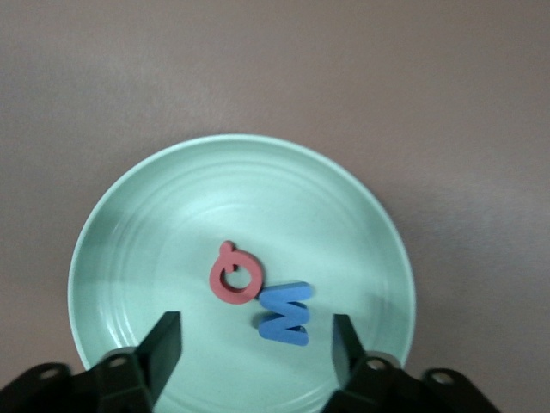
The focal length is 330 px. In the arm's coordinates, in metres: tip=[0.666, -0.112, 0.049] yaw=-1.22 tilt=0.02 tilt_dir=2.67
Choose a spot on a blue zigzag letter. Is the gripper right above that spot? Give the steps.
Blue zigzag letter: pixel (281, 326)
Going straight down, the gripper lands at: (262, 303)
Gap right in the picture ≈ 0.011 m
Gap up in the picture ≈ -0.016 m
Picture right, in the arm's axes = (cos(yaw), sin(yaw)) = (cos(-1.22), sin(-1.22)) = (0.344, -0.939)
Picture up, in the arm's axes = (-sin(yaw), cos(yaw)) = (0.939, 0.344)
Move = gap right × picture right + gap up × picture up = 0.011 × (0.344, -0.939) + (-0.016) × (0.939, 0.344) = (-0.011, -0.016) m
Goal = tip + move = (0.666, -0.112) + (-0.011, -0.016) = (0.655, -0.128) m
Distance to move = √((-0.011)² + (-0.016)²) = 0.019 m
Lined up (within 0.02 m)? 0.019 < 0.02, so yes
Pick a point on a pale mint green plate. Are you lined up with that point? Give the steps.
Pale mint green plate: pixel (270, 195)
Going straight down, the gripper lands at: (262, 303)
Gap right in the picture ≈ 0.006 m
Gap up in the picture ≈ 0.066 m
Picture right, in the arm's axes = (cos(yaw), sin(yaw)) = (cos(-1.22), sin(-1.22)) = (0.344, -0.939)
Picture up, in the arm's axes = (-sin(yaw), cos(yaw)) = (0.939, 0.344)
Move = gap right × picture right + gap up × picture up = 0.006 × (0.344, -0.939) + 0.066 × (0.939, 0.344) = (0.064, 0.017) m
Goal = tip + move = (0.666, -0.112) + (0.064, 0.017) = (0.730, -0.095) m
Distance to move = √(0.064² + 0.017²) = 0.066 m
Lined up (within 0.02 m)? 0.066 ≥ 0.02, so no
